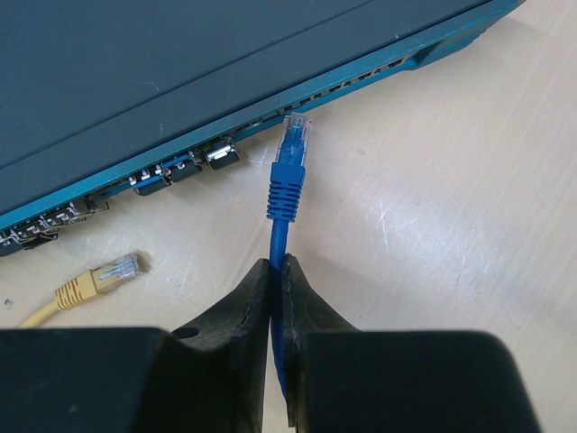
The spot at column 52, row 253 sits 18 cm from the camera.
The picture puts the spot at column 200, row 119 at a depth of 13 cm.
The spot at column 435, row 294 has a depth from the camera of 18 cm.
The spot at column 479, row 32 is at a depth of 14 cm.
